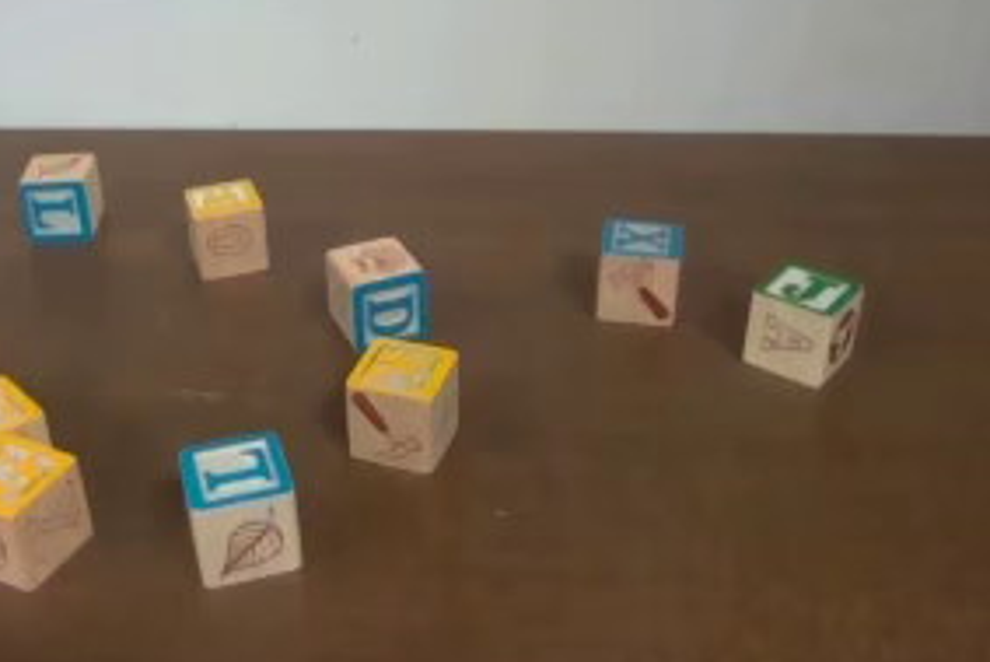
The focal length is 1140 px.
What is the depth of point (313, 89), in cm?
63.7
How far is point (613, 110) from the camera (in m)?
0.628
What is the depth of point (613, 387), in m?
0.421
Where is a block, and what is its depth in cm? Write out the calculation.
Position in the image: (243, 499)
Edge pixels: (229, 438), (255, 580)
Size in the image = √((255 − 229)² + (580 − 438)²) = 144 px
Physical size ≈ 4.2 cm
Distance from the camera = focal length × physical size ÷ size in the image = 1140 × 4.2 ÷ 144 = 33.2 cm
